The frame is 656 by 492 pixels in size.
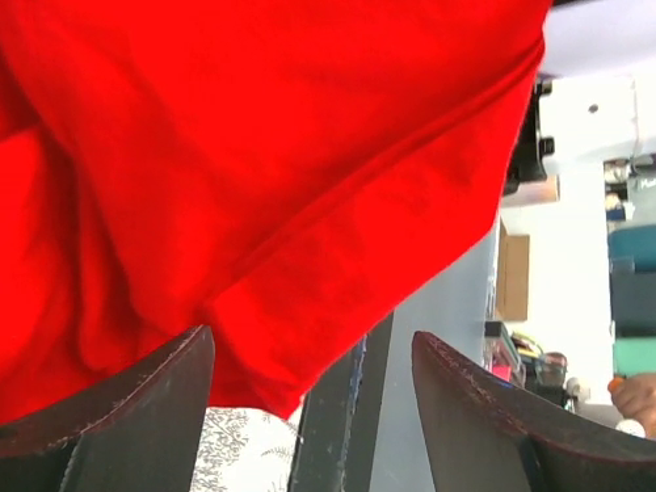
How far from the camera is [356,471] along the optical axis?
40.9 centimetres

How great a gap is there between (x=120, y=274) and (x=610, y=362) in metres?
2.193

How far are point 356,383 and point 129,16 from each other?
1.114ft

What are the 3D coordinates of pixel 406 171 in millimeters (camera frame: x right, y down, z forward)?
(23, -22, 156)

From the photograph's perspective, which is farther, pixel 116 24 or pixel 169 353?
pixel 116 24

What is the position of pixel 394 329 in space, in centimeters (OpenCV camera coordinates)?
(6.4, 8.2, 49.9)

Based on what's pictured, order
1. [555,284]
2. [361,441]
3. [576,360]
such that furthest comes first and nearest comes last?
[555,284] > [576,360] > [361,441]

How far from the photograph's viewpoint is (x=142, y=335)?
0.605ft

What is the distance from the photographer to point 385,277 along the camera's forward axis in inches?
6.58

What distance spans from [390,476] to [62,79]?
17.22 inches

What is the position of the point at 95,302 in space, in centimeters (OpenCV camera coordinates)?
(-8.0, 1.9, 17.4)

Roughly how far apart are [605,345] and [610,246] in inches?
20.83

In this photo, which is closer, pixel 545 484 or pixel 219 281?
pixel 545 484

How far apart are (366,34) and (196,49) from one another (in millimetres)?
48

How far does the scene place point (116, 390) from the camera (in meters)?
0.092

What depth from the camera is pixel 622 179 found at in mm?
2433

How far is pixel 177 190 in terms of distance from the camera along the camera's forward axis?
154mm

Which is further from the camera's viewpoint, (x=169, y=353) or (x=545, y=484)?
(x=169, y=353)

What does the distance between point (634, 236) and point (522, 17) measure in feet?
8.303

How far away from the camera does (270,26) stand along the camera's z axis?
0.147 metres

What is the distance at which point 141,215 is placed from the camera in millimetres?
157

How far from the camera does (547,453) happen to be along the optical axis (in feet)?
0.204

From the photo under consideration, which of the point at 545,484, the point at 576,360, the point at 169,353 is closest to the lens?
the point at 545,484
